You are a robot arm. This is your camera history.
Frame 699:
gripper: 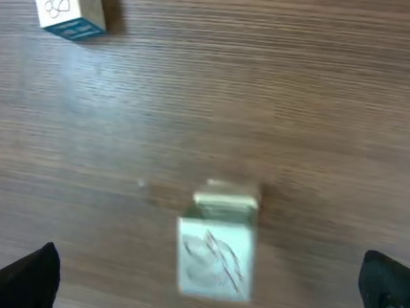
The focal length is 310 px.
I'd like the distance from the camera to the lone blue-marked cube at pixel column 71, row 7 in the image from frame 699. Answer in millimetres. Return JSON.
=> {"answer_mm": 190}
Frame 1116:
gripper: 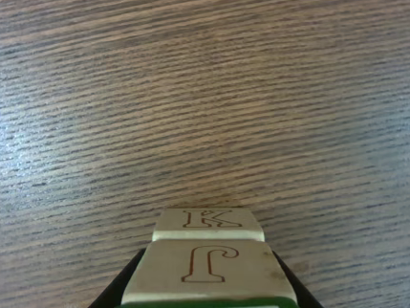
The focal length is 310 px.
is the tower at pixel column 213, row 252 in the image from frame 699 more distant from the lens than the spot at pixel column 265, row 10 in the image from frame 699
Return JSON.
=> {"answer": false}
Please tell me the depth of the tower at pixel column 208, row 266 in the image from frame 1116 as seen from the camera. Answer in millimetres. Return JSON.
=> {"answer_mm": 73}
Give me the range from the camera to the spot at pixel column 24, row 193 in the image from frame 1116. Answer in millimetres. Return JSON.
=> {"answer_mm": 112}
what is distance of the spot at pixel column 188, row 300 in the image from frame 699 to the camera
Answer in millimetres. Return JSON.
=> {"answer_mm": 224}
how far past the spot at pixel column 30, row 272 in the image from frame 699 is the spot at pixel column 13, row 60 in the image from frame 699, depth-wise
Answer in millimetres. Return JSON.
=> {"answer_mm": 155}
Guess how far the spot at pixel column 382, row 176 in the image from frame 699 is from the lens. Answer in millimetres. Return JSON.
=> {"answer_mm": 191}
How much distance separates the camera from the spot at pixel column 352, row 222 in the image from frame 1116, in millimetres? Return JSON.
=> {"answer_mm": 117}
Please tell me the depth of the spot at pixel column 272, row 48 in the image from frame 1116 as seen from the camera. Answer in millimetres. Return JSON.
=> {"answer_mm": 112}
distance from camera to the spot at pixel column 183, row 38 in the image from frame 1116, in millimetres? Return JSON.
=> {"answer_mm": 111}
